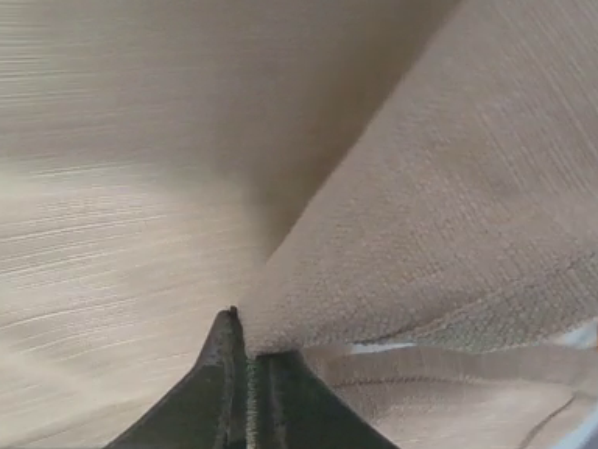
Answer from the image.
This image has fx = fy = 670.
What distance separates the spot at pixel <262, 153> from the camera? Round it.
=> approximately 0.17 metres
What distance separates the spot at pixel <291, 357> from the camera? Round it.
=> approximately 0.11 metres
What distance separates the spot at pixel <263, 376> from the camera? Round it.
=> approximately 0.10 metres
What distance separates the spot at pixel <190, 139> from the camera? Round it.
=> approximately 0.15 metres
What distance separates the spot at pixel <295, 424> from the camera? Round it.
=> approximately 0.08 metres
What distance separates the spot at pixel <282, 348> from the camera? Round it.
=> approximately 0.12 metres
